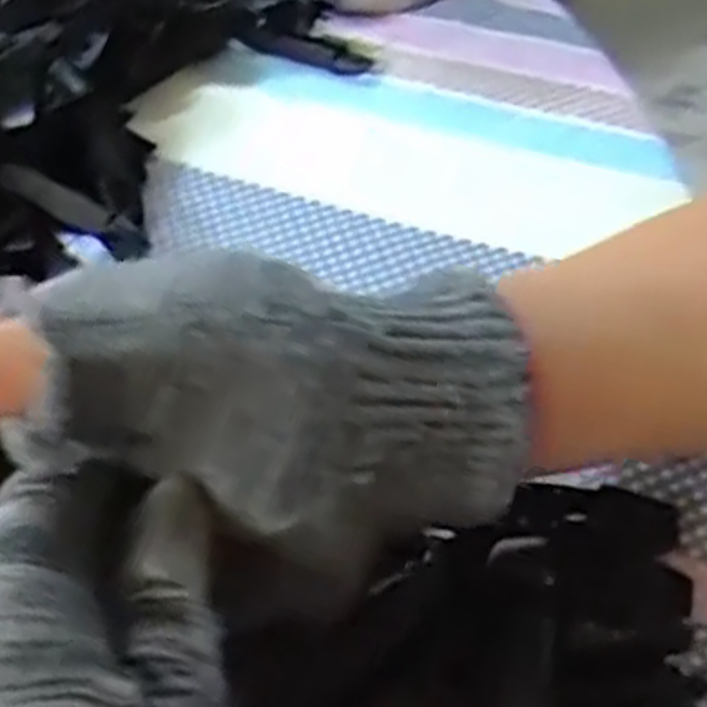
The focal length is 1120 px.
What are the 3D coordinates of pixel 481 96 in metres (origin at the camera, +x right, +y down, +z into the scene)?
(0.054, -0.109, 0.472)

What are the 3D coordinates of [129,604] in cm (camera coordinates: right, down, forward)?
(-4.1, 4.5, 20.5)

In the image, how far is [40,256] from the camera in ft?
1.306

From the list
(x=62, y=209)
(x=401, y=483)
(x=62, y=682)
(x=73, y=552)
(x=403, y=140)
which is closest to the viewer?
(x=62, y=682)

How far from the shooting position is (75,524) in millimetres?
209

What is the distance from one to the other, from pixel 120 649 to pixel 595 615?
15.9 cm

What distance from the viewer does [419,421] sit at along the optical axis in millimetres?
241

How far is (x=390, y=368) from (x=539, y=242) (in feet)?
0.938

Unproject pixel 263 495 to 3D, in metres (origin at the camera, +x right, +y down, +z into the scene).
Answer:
(-0.018, 0.028, 0.226)

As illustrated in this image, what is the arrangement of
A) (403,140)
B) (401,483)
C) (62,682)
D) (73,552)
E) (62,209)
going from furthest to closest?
(403,140) > (62,209) > (401,483) > (73,552) > (62,682)

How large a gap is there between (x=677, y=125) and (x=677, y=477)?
1.561 metres

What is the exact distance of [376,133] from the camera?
0.473 meters

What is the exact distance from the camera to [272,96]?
1.589 ft

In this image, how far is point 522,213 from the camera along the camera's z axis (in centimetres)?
49.2

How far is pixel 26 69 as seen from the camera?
415 mm

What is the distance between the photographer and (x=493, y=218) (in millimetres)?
502

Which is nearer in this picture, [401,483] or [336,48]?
[401,483]

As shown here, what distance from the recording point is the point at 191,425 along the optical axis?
0.706 feet

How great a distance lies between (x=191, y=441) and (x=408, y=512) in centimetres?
6.1

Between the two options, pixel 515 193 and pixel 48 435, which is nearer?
pixel 48 435

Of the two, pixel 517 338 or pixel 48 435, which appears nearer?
pixel 48 435

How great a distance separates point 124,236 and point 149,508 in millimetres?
194

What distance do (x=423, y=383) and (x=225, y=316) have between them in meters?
0.049
